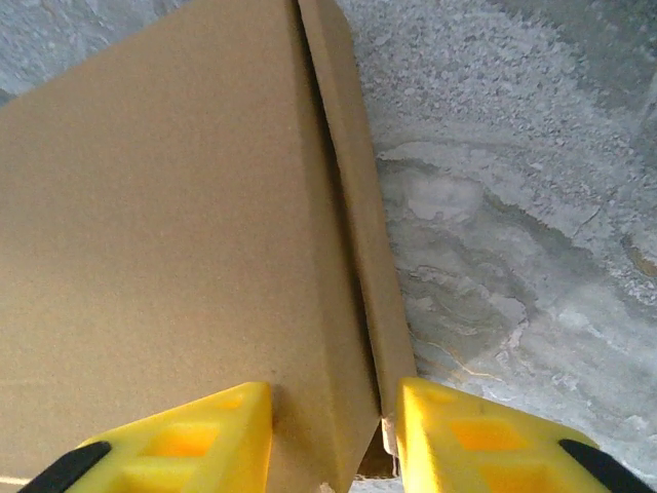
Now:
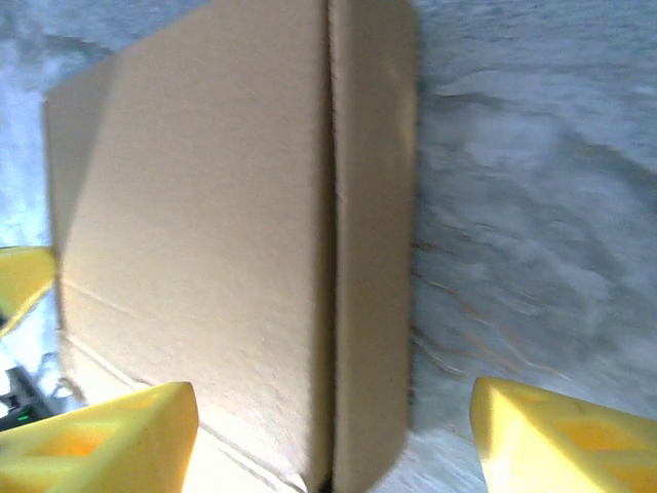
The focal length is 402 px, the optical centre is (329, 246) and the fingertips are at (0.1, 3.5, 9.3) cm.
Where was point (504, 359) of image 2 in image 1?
[452, 372]
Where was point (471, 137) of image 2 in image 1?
[411, 195]
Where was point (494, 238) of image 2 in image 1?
[436, 277]
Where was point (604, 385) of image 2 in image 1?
[527, 382]
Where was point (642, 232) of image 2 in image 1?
[544, 268]
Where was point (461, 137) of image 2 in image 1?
[403, 195]
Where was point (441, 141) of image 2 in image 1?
[387, 197]
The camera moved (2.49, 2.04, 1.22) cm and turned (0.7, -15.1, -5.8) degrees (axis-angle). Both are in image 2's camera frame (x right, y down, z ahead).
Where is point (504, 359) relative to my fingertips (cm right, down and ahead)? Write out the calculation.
Match in image 1: (452, 372)
Lens distortion: small
With the camera's turn undone = (452, 372) rotated by (-0.7, 15.1, 5.8) degrees = (566, 413)
Shift in x = 566 - 504 = 62 px
Pixels from centre = 566 - 329 = 237 px
Depth = (focal length * move right - pixels from centre * move ahead) / shift = (402 * 2.49 - 237 * 1.22) / 62 = (1000.98 - 289.14) / 62 = 711.84 / 62 = 11.5 cm
Right of the camera = (x - centre x) * depth / focal length = (504 - 329) * 11.5 / 402 = 5.0 cm
Down from the camera = (y - centre y) * depth / focal length = (359 - 246) * 11.5 / 402 = 3.2 cm
From the fingertips = (right, down, depth) - fingertips = (5.0, 3.2, 11.5) - (0.1, 3.5, 9.3) = (4.9, -0.3, 2.2) cm
Between the fingers? no
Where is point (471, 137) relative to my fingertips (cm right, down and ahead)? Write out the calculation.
Match in image 1: (411, 195)
Lens distortion: small
With the camera's turn undone = (411, 195) rotated by (-0.7, 15.1, 5.8) degrees = (535, 210)
Shift in y = 210 - 137 = 73 px
Pixels from centre = 210 - 246 = -36 px
Depth = (focal length * move down - pixels from centre * move ahead) / shift = (402 * 2.04 - (-36) * 1.22) / 73 = (820.08 - (-43.92)) / 73 = 864 / 73 = 11.8 cm
Right of the camera = (x - centre x) * depth / focal length = (471 - 329) * 11.8 / 402 = 4.2 cm
Down from the camera = (y - centre y) * depth / focal length = (137 - 246) * 11.8 / 402 = -3.2 cm
From the fingertips = (right, down, depth) - fingertips = (4.2, -3.2, 11.8) - (0.1, 3.5, 9.3) = (4.1, -6.7, 2.5) cm
Between the fingers? no
